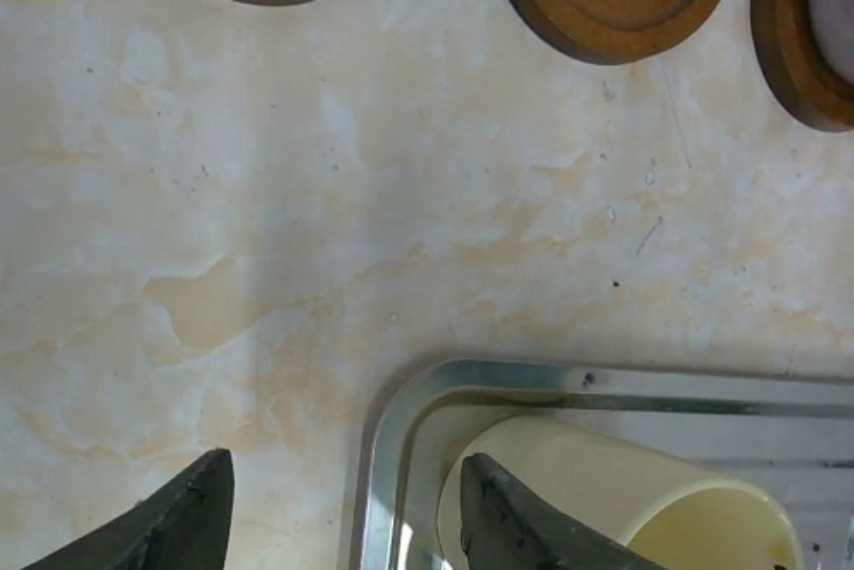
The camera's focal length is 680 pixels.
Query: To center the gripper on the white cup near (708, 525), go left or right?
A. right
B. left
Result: A. right
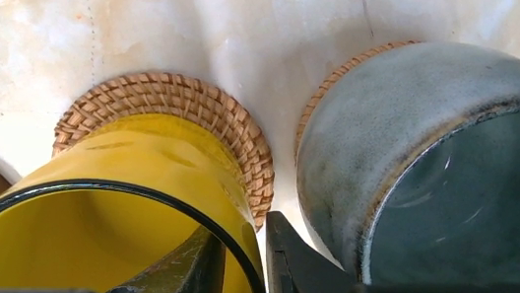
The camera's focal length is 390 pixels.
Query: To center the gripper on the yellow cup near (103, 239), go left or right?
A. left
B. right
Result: A. left
